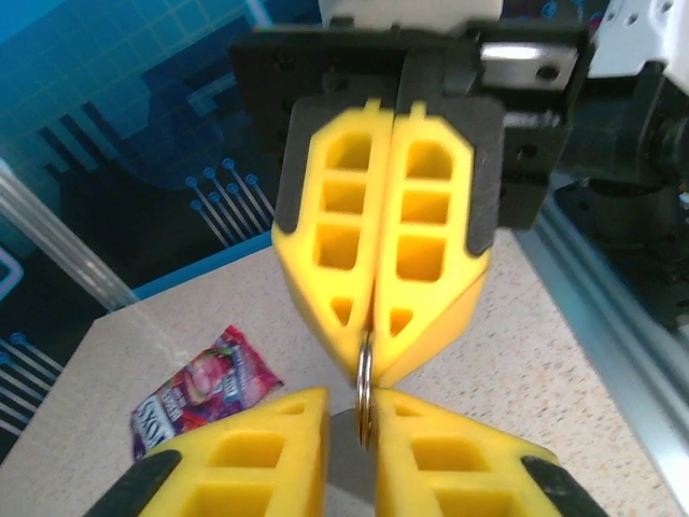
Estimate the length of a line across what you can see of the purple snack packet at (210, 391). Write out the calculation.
Physical size ≈ 16.3 cm
Edges: (134, 454), (257, 353)
Apparent size = √((257 - 134)² + (454 - 353)²) = 159 px
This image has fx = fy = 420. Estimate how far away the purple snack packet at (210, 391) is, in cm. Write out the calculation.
Depth = focal length × physical size / apparent size = 420 × 16.3 / 159 = 43.1 cm
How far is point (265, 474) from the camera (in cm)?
6.0
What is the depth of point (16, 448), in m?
0.561
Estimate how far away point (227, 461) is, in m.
0.072
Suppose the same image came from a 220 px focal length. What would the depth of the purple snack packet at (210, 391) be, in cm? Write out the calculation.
Depth = focal length × physical size / apparent size = 220 × 16.3 / 159 = 22.6 cm
